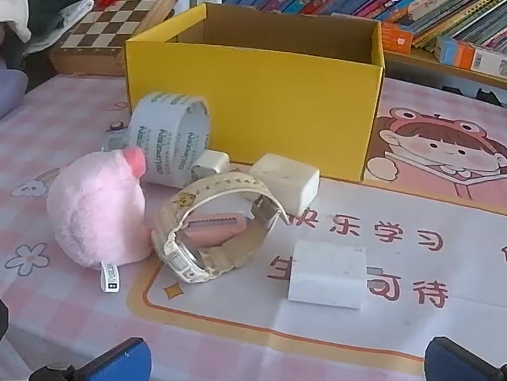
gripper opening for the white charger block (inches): 2.0
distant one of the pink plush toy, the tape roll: tape roll
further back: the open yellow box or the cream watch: open yellow box
